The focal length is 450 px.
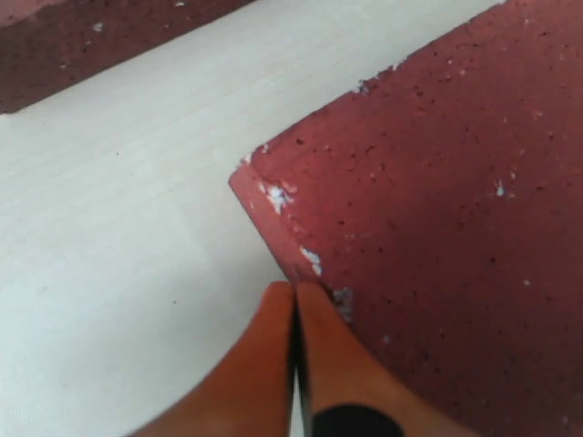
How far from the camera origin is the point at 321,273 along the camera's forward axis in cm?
11.2

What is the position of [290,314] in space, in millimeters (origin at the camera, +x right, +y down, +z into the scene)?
(0, 25, 97)

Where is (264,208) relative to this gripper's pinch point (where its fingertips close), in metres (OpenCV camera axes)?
(-0.009, -0.029, 0.003)

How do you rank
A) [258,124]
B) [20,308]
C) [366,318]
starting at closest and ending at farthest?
[366,318] < [20,308] < [258,124]

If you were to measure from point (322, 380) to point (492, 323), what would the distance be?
0.064 meters

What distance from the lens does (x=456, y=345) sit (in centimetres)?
11.4

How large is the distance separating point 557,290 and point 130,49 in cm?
15.1

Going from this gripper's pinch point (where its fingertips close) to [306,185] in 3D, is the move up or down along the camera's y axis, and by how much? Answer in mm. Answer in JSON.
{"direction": "up", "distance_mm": 35}

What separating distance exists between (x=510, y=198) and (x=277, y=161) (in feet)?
0.210

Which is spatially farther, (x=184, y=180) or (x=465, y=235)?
(x=184, y=180)

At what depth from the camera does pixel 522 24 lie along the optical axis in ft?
0.438

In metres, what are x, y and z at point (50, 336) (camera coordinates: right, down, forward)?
(-0.076, 0.044, 0.144)

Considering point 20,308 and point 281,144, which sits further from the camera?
point 20,308

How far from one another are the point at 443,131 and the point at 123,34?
0.103 metres

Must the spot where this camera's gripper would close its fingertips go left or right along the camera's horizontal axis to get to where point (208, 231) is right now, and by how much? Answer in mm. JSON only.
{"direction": "left", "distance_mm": 31}

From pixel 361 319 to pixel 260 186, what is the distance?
42mm

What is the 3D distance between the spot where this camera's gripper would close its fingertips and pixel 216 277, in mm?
47

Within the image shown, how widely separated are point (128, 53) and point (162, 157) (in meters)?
0.038

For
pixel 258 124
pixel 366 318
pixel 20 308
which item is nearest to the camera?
pixel 366 318

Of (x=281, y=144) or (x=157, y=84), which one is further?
(x=157, y=84)

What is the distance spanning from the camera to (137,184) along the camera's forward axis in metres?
0.157

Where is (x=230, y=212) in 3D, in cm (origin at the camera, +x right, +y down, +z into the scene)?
(-2.1, 0.5, 16.2)

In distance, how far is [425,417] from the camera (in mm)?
61

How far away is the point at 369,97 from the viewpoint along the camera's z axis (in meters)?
0.122

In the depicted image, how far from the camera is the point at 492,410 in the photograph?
112 mm

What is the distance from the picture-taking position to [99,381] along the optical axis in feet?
0.475

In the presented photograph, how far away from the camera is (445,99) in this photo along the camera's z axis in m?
0.125
